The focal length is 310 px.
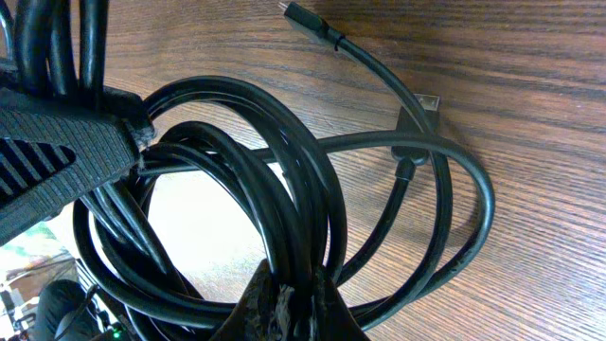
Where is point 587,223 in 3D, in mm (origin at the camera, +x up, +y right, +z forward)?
(-18, 97, 103)

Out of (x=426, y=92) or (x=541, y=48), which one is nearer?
(x=541, y=48)

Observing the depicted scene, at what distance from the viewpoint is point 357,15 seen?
0.136 m

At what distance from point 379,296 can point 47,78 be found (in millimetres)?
165

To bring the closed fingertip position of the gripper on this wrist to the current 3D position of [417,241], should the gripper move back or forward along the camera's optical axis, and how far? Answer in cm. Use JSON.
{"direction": "forward", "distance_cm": 4.9}

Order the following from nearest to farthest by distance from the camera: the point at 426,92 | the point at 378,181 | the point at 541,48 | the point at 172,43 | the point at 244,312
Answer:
the point at 244,312
the point at 541,48
the point at 426,92
the point at 378,181
the point at 172,43

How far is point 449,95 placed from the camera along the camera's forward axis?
12.0 cm

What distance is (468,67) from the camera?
0.114 m

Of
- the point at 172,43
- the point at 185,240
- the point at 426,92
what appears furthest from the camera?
the point at 185,240

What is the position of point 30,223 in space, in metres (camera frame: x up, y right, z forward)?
(-0.017, -0.083, 0.093)

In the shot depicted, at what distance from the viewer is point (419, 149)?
0.406ft

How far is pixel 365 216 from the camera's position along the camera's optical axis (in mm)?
158

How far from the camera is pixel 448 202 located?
0.121 metres

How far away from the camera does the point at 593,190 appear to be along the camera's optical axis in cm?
10.0

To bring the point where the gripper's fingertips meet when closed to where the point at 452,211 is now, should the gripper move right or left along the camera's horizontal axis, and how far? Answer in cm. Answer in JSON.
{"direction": "right", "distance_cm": 6.1}

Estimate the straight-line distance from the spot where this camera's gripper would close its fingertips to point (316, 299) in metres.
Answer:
0.027

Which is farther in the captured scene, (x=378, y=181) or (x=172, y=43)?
(x=172, y=43)

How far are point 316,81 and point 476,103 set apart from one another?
0.075 metres

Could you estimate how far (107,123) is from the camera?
0.081m

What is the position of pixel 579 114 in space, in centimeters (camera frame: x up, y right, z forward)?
(1.8, 9.0, 9.8)

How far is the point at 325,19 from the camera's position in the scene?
14.6 cm

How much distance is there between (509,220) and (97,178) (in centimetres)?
14.4

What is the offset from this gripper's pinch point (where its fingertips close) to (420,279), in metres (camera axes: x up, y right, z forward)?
(-0.009, 0.048, 0.026)

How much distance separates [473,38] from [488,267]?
91mm

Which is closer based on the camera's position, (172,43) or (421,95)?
(421,95)

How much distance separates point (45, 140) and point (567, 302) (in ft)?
0.581

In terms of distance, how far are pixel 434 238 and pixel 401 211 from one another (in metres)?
0.024
